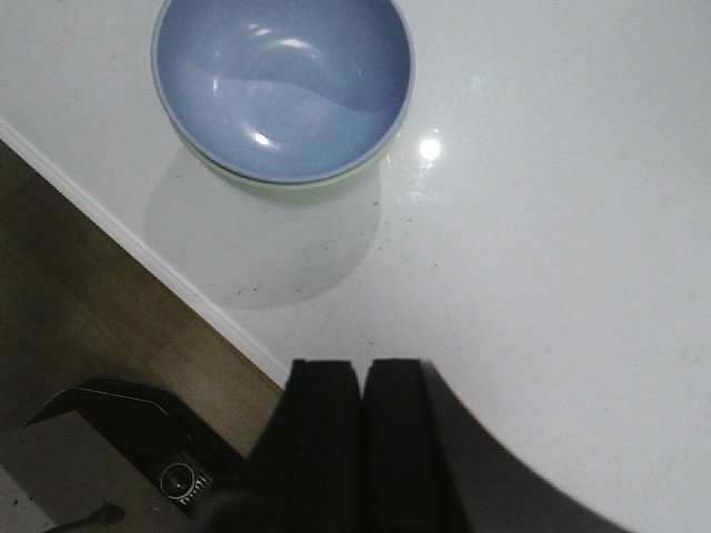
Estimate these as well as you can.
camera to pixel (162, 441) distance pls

90.3 centimetres

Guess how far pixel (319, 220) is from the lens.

33.5 centimetres

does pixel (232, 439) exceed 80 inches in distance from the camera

no

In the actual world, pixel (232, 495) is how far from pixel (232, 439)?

99.8 centimetres

